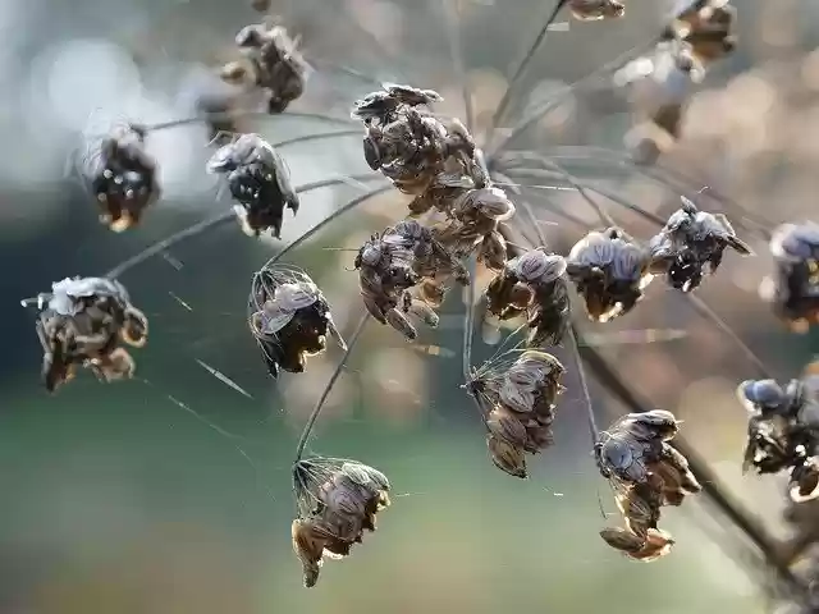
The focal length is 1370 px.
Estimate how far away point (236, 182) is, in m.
0.166
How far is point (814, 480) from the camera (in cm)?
17.0
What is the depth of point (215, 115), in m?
0.204
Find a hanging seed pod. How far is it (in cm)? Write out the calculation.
Pixel: (333, 509)
Edges: (305, 585), (355, 461)
Span in pixels = sqrt((355 - 305)**2 + (585 - 461)**2) = 134 px
Real span ~ 1.6 cm
Distance = focal length * real span / span in pixels = 1370 * 1.6 / 134 = 16.4 cm
